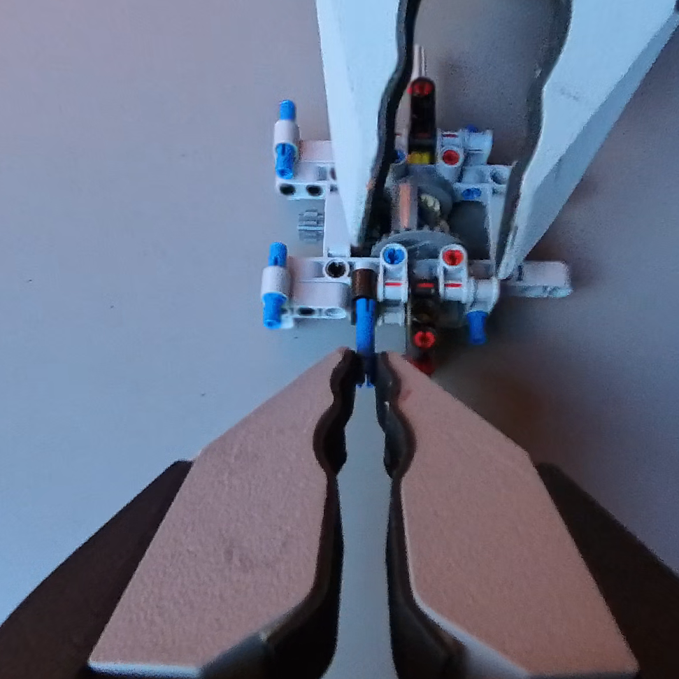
### checking depth order, the table @ (24, 173) or the brick model @ (412, 246) nearer the camera?
the brick model

### checking depth order, the spot at (180, 467) or the spot at (312, 609) nearer the camera?
the spot at (312, 609)

### checking depth order, the spot at (53, 383) or the blue pin @ (364, 319) nearer the camera?
the blue pin @ (364, 319)

### checking depth order, the spot at (208, 198) or the spot at (552, 609) nearer the camera?
the spot at (552, 609)

### checking depth order, the spot at (616, 63) or the spot at (303, 422) nearer the camera?
the spot at (303, 422)

